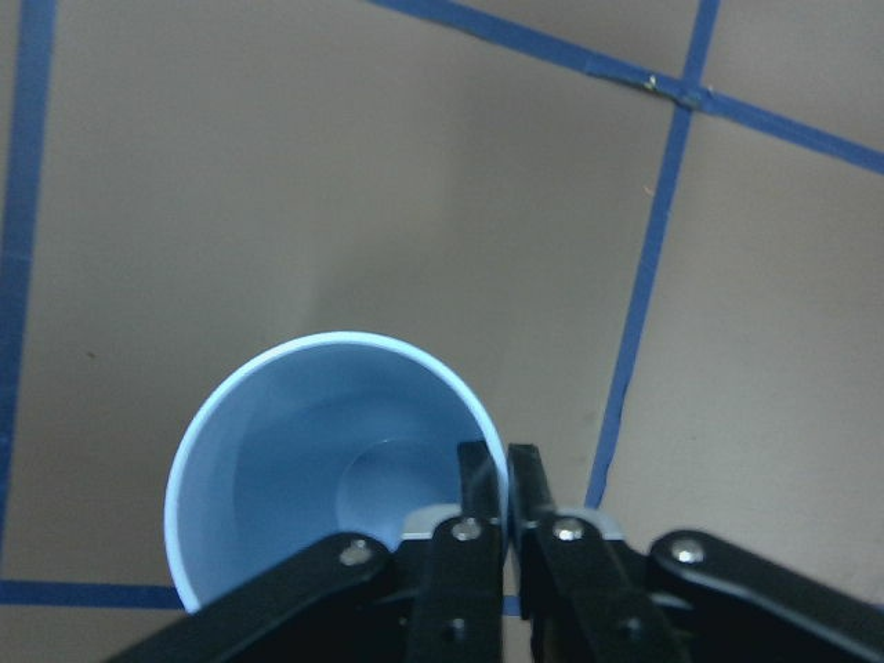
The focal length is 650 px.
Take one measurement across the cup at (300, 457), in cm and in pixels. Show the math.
Real size ≈ 8.4 cm
Edge pixels: (165, 500), (480, 401)
Apparent size = sqrt((480 - 165)^2 + (500 - 401)^2) = 330 px
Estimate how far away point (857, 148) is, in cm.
31.0
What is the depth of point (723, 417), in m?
0.312
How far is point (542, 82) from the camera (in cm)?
25.6
